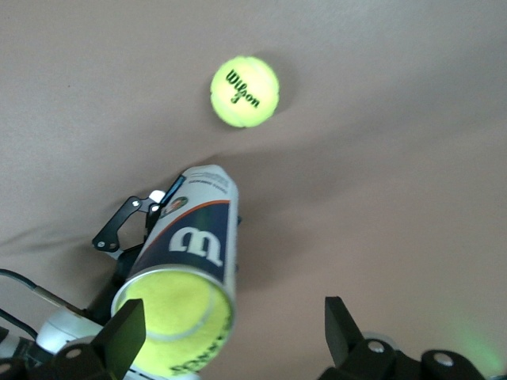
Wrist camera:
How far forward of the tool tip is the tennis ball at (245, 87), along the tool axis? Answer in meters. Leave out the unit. 0.14
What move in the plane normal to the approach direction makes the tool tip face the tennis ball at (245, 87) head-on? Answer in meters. 0.00 to the right, then 0.14 up
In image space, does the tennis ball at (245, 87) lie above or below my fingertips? above
